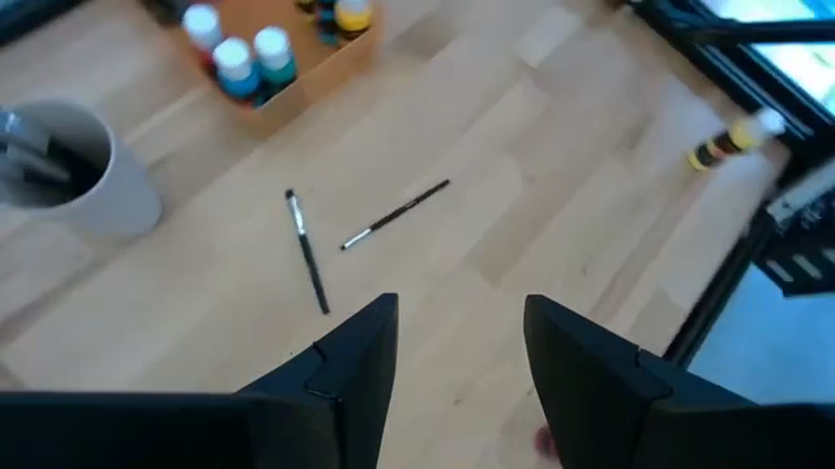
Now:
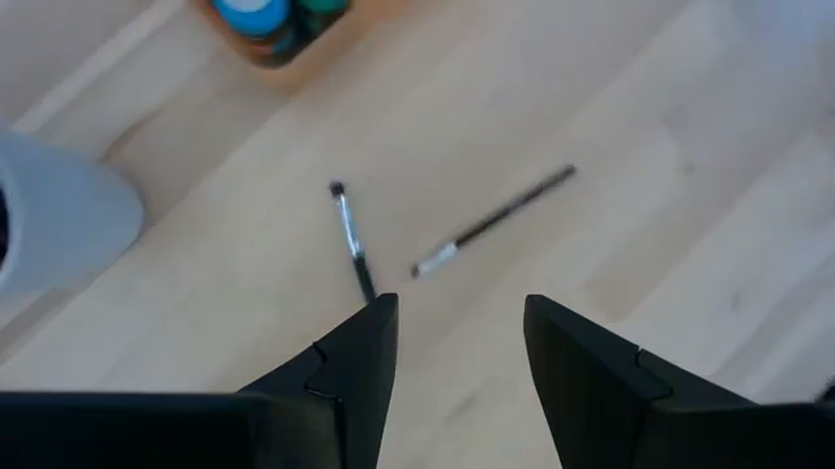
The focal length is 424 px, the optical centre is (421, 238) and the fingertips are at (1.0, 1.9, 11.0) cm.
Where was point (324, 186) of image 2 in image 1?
[281, 192]
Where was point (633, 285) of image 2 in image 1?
[502, 258]
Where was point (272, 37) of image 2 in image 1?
[248, 98]
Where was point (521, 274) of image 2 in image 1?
[419, 250]
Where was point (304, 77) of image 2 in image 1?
[271, 129]
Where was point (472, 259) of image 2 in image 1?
[383, 240]
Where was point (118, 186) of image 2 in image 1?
[149, 187]
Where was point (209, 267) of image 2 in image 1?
[200, 247]
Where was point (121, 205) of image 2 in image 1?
[150, 201]
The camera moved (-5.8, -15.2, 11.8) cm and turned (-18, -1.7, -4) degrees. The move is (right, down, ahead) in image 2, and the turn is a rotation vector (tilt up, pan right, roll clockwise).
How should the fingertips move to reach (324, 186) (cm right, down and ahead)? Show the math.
Match in image 1: (281, 192)
Lens distortion: small
Corrected for the turn = (281, 192) rotated by (18, 1.7, 4) degrees = (291, 38)
Parallax in y = 38 - 186 = -148 px
Pixels from centre = 38 - 238 = -200 px
Depth = (focal length * move down - pixels from centre * move ahead) / parallax = (424 * (-15.2) - (-200) * 11.8) / (-148) = (-6444.8 - (-2360)) / (-148) = -4084.8 / (-148) = 27.6 cm
Right of the camera = (x - centre x) * depth / focal length = (324 - 421) * 27.6 / 424 = -6.3 cm
Down from the camera = (y - centre y) * depth / focal length = (186 - 238) * 27.6 / 424 = -3.4 cm
Offset = (right, down, depth) - fingertips = (-6.3, -3.4, 27.6) - (1.0, 1.9, 11.0) = (-7.3, -5.3, 16.6) cm
Would the fingertips close on that exact spot? no
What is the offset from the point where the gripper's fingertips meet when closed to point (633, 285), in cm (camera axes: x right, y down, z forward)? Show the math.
Match in image 1: (502, 258)
Lens distortion: small
Corrected for the turn = (502, 258) rotated by (18, 1.7, 4) degrees = (521, 128)
Parallax in y = 128 - 285 = -157 px
Pixels from centre = 128 - 238 = -110 px
Depth = (focal length * move down - pixels from centre * move ahead) / parallax = (424 * (-15.2) - (-110) * 11.8) / (-157) = (-6444.8 - (-1298)) / (-157) = -5146.8 / (-157) = 32.8 cm
Right of the camera ≈ 16.6 cm
Down from the camera ≈ 3.7 cm
Offset = (right, down, depth) - fingertips = (16.6, 3.7, 32.8) - (1.0, 1.9, 11.0) = (15.6, 1.8, 21.8) cm
Would the fingertips close on that exact spot? no
